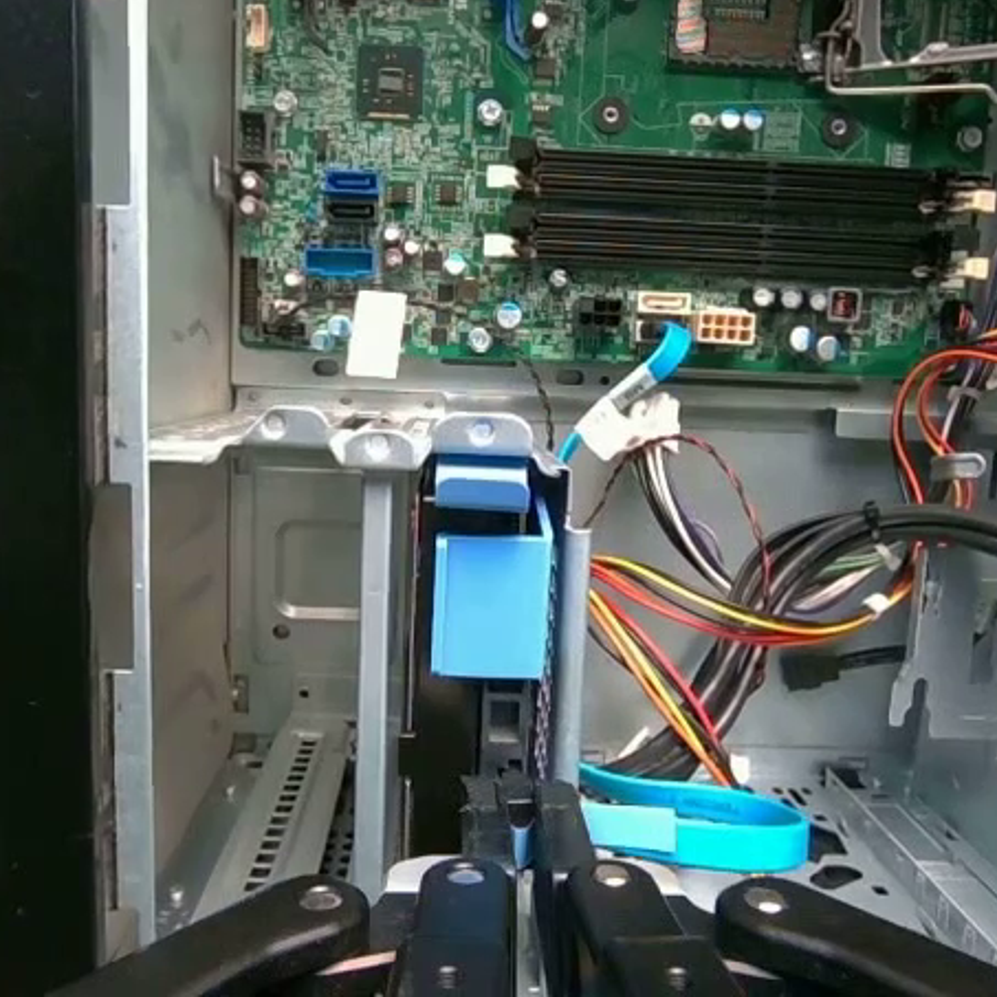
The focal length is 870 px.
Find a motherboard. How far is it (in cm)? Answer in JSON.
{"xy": [571, 144], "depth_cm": 28.2}
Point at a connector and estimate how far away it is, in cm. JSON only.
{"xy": [727, 326], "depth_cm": 28.2}
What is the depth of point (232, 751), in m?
0.313
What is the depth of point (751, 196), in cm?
28.1
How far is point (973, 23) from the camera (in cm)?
27.5
